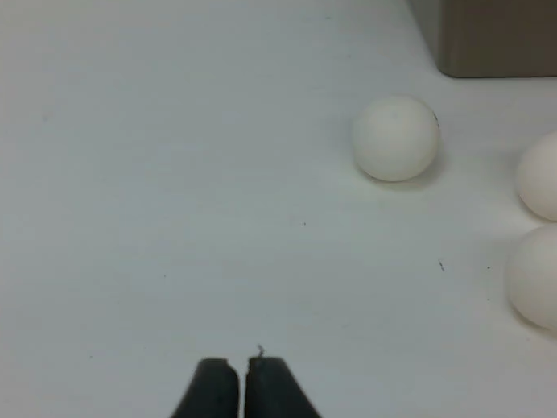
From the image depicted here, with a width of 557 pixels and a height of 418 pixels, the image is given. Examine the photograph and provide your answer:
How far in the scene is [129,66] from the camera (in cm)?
40.7

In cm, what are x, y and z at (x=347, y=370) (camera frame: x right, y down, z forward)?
(2.5, 5.9, 26.9)

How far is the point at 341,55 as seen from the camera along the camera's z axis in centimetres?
42.3

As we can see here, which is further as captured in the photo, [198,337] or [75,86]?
[75,86]

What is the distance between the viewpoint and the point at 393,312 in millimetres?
291

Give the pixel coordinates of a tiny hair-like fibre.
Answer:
(260, 350)

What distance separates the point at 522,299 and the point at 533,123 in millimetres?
131

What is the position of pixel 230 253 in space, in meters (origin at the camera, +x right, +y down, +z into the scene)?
(-0.020, 0.019, 0.308)

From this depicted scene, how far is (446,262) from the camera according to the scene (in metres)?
0.311

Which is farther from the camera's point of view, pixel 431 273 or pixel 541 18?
pixel 541 18

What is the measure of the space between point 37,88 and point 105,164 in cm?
7.7

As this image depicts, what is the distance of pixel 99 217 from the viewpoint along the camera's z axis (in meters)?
0.319

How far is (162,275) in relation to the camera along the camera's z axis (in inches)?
11.69

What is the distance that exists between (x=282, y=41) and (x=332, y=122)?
8.1 centimetres

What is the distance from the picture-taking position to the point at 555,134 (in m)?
0.325

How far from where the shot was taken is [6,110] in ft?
1.220

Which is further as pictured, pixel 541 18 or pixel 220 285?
pixel 541 18

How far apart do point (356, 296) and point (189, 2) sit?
252mm
